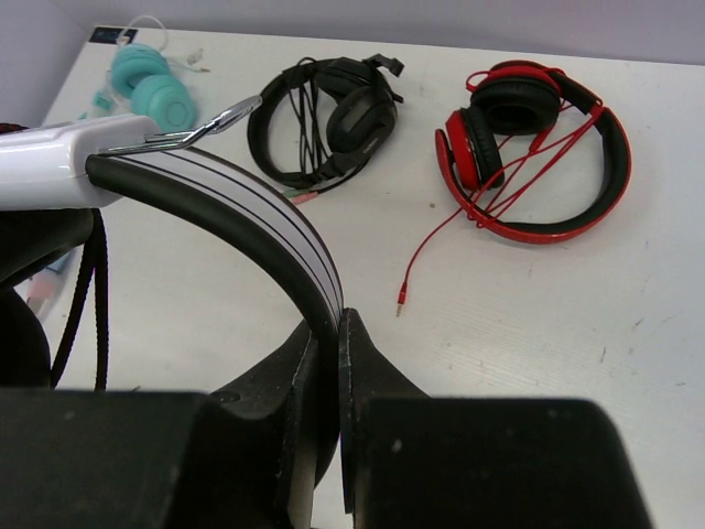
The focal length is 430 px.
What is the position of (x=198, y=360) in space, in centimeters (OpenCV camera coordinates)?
(-18.7, 10.9, 52.2)

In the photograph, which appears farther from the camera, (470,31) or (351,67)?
(470,31)

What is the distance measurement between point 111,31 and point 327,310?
35.14 inches

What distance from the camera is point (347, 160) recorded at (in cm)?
49.8

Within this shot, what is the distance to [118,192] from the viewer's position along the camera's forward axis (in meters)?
0.090

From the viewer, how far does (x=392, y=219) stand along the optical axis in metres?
0.502

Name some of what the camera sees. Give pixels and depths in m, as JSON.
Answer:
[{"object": "white headband", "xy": [253, 209], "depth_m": 0.101}]

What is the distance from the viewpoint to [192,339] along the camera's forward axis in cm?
53.3

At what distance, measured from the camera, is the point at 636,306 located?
0.404 m

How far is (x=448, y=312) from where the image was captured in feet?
1.488

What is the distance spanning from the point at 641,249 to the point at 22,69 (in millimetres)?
954

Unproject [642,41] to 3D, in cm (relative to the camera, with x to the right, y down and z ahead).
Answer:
(30.9, -24.4, 45.4)

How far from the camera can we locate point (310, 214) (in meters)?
0.537

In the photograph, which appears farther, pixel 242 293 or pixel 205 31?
pixel 205 31

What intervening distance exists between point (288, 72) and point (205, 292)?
0.989ft

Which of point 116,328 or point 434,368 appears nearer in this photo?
point 434,368

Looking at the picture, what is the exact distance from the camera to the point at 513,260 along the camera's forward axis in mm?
450

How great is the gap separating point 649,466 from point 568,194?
0.264 m
